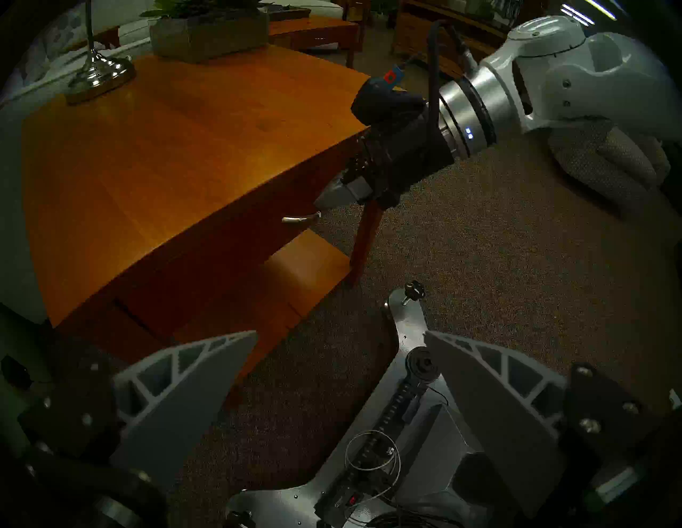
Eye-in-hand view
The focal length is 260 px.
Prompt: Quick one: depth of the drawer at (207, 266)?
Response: Approx. 24cm.

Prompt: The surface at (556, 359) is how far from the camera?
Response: Approx. 83cm.

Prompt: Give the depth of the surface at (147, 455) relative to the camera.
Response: Approx. 5cm.

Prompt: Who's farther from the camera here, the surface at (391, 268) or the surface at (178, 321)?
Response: The surface at (391, 268).

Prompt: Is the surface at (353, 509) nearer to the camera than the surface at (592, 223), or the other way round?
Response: The surface at (353, 509).

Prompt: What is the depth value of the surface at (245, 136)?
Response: Approx. 28cm.

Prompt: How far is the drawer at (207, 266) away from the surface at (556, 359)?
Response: Approx. 115cm.

